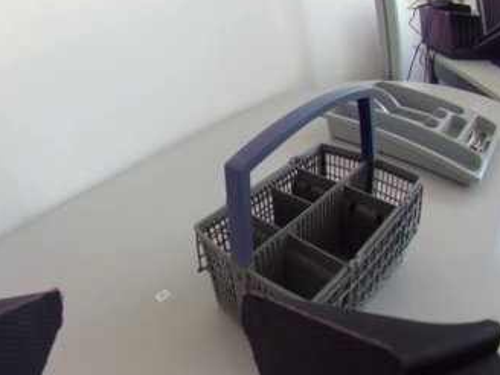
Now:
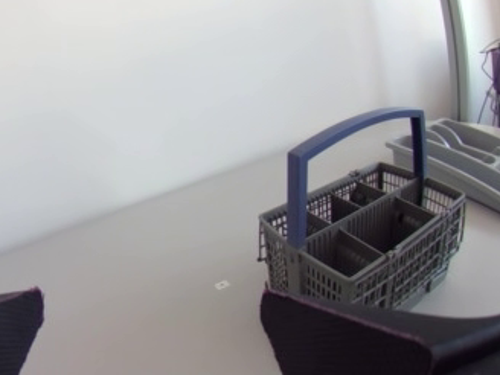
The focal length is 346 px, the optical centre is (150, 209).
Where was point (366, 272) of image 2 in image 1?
[328, 289]
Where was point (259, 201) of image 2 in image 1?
[192, 195]
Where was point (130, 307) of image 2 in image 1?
[70, 331]
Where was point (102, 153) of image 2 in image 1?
[17, 157]
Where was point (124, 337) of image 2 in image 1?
[70, 368]
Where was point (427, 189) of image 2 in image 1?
[377, 171]
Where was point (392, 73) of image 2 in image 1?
[318, 38]
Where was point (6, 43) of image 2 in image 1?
out of view
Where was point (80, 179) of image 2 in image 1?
out of view
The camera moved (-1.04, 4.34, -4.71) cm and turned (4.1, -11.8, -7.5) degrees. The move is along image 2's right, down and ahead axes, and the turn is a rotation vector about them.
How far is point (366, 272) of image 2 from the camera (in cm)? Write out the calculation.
In image 1: (328, 289)
Lens distortion: too large to triangulate
Depth by eye ≈ 24.2 cm
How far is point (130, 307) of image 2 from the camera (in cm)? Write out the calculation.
In image 1: (70, 331)
Lens distortion: too large to triangulate
Depth by eye ≈ 47.6 cm
